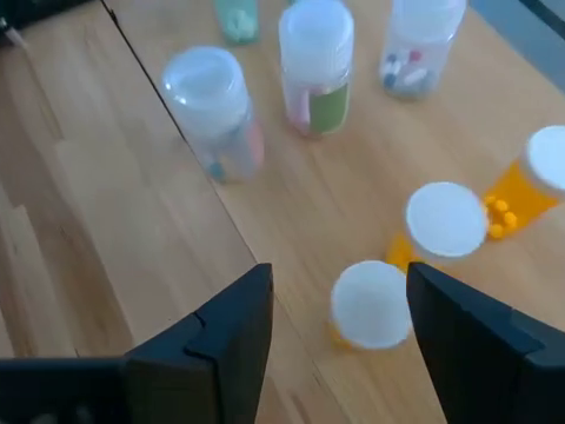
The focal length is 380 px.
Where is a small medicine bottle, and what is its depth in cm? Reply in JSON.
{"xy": [317, 24], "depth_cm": 15.6}
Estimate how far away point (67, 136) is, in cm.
37.9
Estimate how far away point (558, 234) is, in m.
0.180
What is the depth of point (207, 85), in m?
0.152
